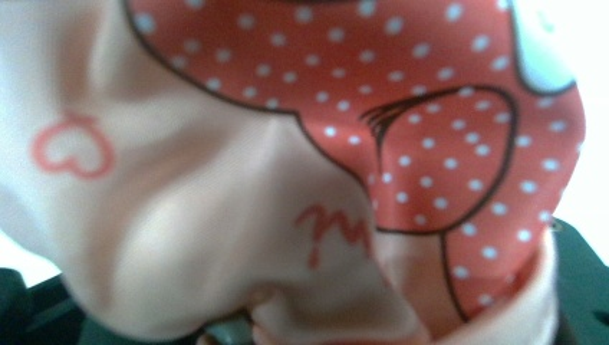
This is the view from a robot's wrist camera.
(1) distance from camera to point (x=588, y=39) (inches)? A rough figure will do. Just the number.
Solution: 11
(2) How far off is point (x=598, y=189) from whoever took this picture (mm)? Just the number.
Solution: 257
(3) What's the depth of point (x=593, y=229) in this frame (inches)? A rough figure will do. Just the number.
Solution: 10
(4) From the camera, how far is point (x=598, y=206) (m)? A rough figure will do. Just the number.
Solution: 0.25
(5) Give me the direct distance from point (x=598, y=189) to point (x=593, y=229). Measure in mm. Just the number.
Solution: 34
